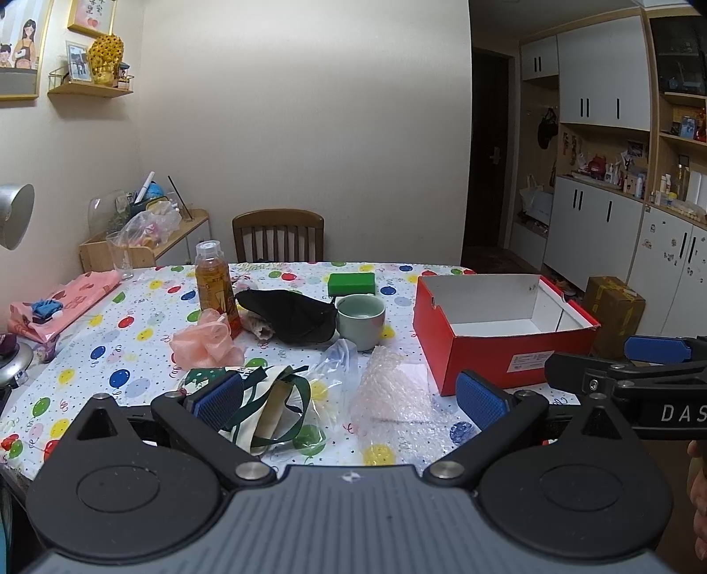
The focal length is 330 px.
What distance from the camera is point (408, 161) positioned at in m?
1.40

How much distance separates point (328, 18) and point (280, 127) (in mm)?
574

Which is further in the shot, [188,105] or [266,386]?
[188,105]

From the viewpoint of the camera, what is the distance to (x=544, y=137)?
249.2 cm

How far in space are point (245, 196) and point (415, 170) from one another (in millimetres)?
779

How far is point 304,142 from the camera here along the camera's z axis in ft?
4.36

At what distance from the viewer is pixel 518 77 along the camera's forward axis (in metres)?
2.30

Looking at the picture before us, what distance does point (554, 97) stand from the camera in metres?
2.27

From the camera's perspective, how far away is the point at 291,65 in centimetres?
117.0

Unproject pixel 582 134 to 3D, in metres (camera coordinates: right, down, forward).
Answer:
(1.907, -1.317, 1.975)

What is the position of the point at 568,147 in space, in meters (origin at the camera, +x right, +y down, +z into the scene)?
(1.767, -1.192, 2.052)

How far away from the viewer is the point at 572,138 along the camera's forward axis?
2012 mm

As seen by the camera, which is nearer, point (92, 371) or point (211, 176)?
point (92, 371)

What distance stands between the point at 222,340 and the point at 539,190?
119.77 inches

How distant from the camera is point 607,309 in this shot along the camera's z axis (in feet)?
4.82

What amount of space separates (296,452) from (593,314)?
194.3cm

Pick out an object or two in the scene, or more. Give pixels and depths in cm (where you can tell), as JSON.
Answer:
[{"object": "empty red box", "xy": [508, 336]}, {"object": "tea bottle", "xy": [214, 283], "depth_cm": 51.8}, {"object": "bubble-wrap sheet", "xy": [393, 393], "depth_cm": 45.2}, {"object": "clear plastic bag", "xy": [334, 367]}, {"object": "pink mesh sponge", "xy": [206, 340]}, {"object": "green sponge", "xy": [351, 284], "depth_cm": 72.2}]

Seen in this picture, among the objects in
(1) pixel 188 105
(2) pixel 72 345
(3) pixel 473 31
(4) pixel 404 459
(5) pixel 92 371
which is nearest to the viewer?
(4) pixel 404 459
